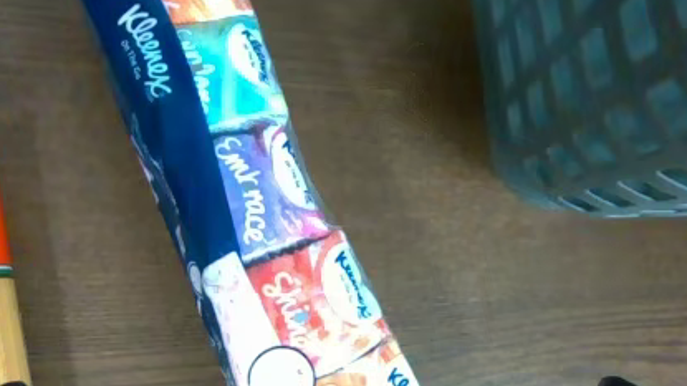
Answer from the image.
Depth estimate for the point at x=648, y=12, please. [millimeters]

Roughly 181 mm.

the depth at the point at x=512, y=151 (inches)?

Roughly 11.4 in.

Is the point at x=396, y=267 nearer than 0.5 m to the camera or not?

Yes.

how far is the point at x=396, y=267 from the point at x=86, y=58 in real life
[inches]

Roughly 7.9 in.

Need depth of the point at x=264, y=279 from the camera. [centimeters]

Roughly 21.5 cm.

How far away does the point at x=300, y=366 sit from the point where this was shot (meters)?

Roughly 0.210 m.

